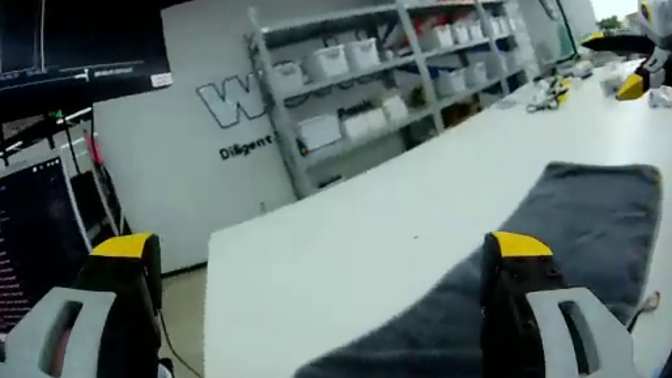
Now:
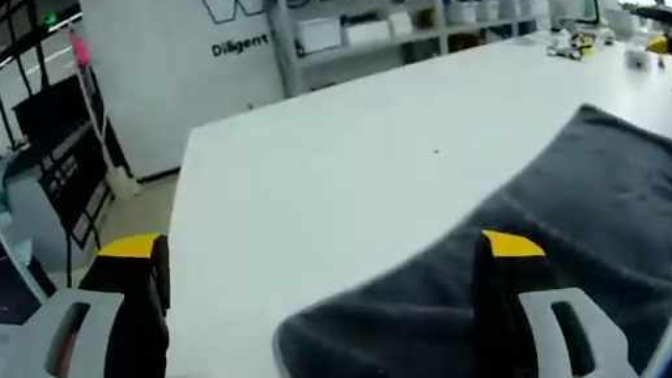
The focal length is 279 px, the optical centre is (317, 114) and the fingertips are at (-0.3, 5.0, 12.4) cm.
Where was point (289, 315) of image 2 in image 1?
[304, 364]
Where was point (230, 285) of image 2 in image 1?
[259, 351]
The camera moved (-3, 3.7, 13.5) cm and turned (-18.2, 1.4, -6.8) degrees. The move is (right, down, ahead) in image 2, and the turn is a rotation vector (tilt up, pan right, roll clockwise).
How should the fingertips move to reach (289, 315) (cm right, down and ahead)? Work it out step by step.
Match in image 1: (304, 364)
Lens distortion: too large to triangulate
Depth by eye ≈ 23.1 cm
Right of the camera ≈ -2.9 cm
Down from the camera ≈ 20.6 cm
Offset = (right, down, depth) − fingertips = (-2.9, 20.6, 23.1) − (-0.3, 5.0, 12.4) = (-2.6, 15.6, 10.7) cm
Between the fingers? no
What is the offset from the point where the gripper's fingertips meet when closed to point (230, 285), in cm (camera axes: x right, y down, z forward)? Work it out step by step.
Match in image 1: (259, 351)
Lens distortion: too large to triangulate
Depth by eye ≈ 27.7 cm
Right of the camera ≈ -10.4 cm
Down from the camera ≈ 20.5 cm
Offset = (right, down, depth) − fingertips = (-10.4, 20.5, 27.7) − (-0.3, 5.0, 12.4) = (-10.1, 15.5, 15.3) cm
Between the fingers? no
